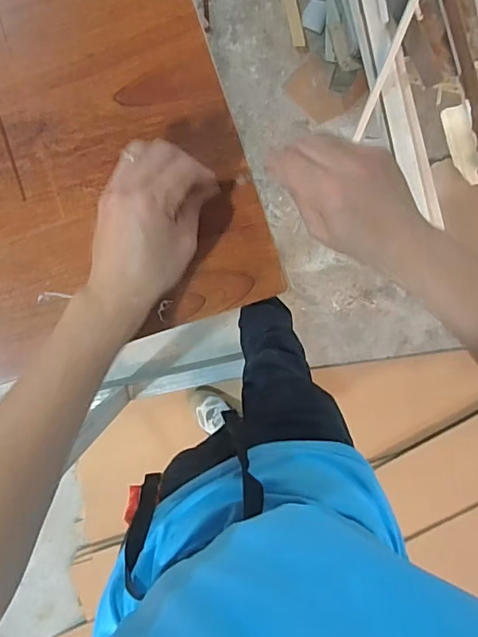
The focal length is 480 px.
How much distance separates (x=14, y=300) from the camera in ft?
1.378

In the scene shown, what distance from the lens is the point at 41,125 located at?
0.402m

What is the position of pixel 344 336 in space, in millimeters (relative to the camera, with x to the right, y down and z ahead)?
(299, 44, 1420)

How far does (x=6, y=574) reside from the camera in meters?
0.327

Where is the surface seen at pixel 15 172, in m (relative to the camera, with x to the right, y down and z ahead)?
(-0.201, -0.132, 0.409)

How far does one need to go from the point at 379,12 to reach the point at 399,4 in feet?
0.125

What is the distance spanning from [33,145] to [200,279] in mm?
191

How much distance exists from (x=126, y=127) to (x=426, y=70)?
825mm

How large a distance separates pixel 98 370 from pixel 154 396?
107.5 cm

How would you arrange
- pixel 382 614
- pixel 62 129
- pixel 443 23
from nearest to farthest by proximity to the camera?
pixel 382 614 < pixel 62 129 < pixel 443 23

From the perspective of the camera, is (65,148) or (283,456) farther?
(283,456)

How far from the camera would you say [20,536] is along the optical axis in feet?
1.096

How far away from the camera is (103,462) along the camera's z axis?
1.421 m

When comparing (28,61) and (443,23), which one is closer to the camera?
(28,61)

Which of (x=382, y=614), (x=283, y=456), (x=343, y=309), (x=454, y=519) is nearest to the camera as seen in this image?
(x=382, y=614)

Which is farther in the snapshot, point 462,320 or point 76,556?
point 76,556

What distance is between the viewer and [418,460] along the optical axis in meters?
1.347

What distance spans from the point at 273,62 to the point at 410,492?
4.070 ft

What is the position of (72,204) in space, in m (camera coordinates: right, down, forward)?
(-0.148, -0.101, 0.409)

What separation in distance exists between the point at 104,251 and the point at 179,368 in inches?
42.50

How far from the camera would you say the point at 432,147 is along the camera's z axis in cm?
135.3

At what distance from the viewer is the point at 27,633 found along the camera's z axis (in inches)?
60.90

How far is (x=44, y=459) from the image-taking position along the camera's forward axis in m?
0.341
